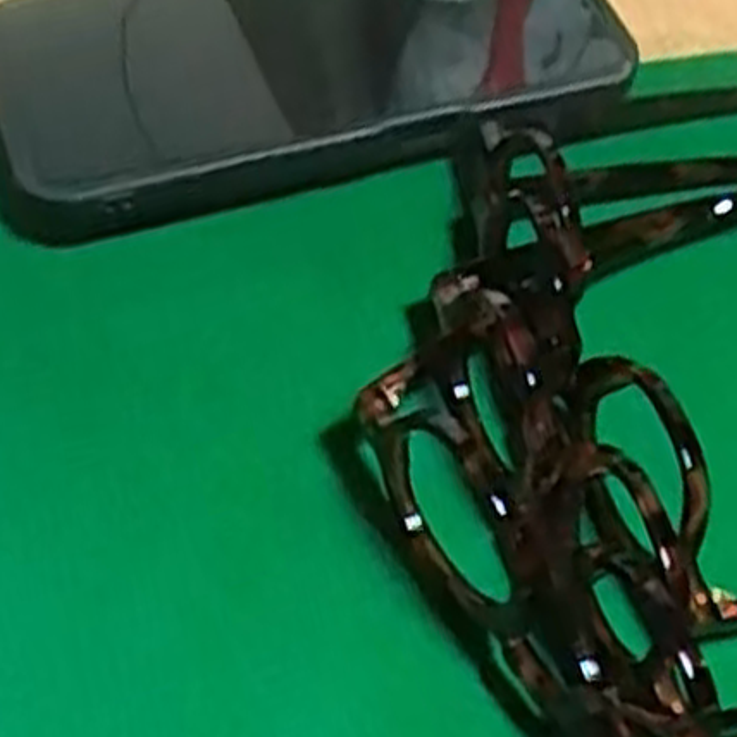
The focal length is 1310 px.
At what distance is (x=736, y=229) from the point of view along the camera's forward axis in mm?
333

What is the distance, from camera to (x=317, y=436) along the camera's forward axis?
11.97 inches

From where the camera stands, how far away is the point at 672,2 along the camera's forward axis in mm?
397

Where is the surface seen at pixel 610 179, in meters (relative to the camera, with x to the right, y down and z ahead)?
(0.063, -0.049, 0.335)

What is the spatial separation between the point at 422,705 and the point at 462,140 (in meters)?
0.146

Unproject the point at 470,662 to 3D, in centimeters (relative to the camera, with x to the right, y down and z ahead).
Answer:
(2.1, 6.1, 27.7)

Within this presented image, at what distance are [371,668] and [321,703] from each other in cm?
1.3

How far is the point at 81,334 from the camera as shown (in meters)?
0.316

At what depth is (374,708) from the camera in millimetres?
274

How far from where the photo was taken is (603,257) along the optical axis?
1.067 ft

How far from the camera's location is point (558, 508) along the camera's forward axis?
0.280m

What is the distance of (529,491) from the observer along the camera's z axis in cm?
27.9

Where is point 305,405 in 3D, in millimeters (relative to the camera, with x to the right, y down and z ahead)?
(-14, 8, 306)

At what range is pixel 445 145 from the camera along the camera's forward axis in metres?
0.341
